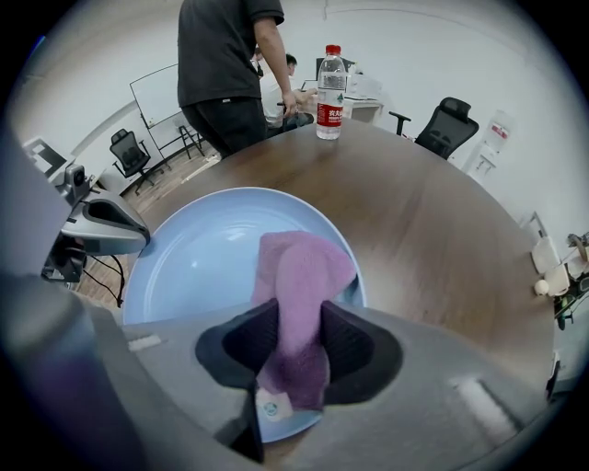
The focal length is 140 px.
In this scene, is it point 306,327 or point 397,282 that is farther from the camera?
point 397,282

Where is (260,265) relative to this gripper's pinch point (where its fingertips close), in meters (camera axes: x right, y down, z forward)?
(-0.025, -0.023, 0.013)

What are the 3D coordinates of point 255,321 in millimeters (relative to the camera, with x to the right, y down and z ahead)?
(-24, 50, 69)

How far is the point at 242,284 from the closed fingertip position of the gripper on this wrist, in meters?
0.059

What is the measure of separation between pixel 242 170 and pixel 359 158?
24.9 centimetres

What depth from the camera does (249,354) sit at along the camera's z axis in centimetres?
6.3

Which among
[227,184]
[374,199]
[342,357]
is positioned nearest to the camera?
[342,357]

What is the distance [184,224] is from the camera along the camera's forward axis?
158 millimetres

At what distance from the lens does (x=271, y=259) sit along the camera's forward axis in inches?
4.49

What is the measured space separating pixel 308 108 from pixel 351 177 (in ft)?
5.578

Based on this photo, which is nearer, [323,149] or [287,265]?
[287,265]

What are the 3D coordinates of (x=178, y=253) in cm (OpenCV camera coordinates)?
(-15.5, 2.8, 14.8)

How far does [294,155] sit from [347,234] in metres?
0.212

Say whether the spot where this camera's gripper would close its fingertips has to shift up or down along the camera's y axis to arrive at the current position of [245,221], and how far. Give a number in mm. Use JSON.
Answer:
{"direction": "up", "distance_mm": 67}

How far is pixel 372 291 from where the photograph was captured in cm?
12.7

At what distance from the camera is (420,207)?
0.617 ft

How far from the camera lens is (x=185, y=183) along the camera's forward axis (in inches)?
9.79

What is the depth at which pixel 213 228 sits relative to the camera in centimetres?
17.0

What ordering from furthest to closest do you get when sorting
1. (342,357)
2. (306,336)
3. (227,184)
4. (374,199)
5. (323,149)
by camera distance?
(323,149), (227,184), (374,199), (306,336), (342,357)

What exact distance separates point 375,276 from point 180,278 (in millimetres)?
227

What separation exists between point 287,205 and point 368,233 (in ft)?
0.353

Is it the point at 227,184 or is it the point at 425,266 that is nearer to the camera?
the point at 425,266

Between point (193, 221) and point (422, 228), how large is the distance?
0.327 meters

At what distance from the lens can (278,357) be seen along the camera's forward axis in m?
0.085

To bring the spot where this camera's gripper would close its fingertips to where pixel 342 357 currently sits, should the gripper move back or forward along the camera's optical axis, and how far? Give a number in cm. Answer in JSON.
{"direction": "back", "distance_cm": 4.2}

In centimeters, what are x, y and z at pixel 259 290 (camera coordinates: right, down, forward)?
(-3.5, 5.3, 11.8)

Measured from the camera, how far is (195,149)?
2247mm
